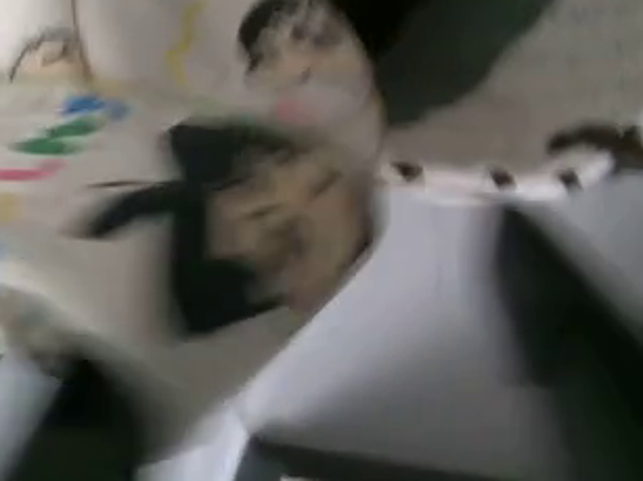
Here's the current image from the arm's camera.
Of the surface at (639,159) and the surface at (350,352), which has the smaller depth?
The surface at (639,159) is nearer the lens.
How far from the camera would you say the surface at (618,88) is (inches)?
I'd say 11.8 inches.
Which sits further from the lens, the surface at (357,5) or the surface at (530,180)?
I think the surface at (357,5).
Depth difference? the surface at (424,233) vs. the surface at (591,136). Measure in inches.
Close to 19.0 inches.
How much is the distance from the surface at (530,180) to the surface at (618,88) (inches)?
The distance is about 3.5 inches.
Estimate the true distance between the surface at (357,5) and the surface at (639,159). Measure in inches.
About 15.0 inches.
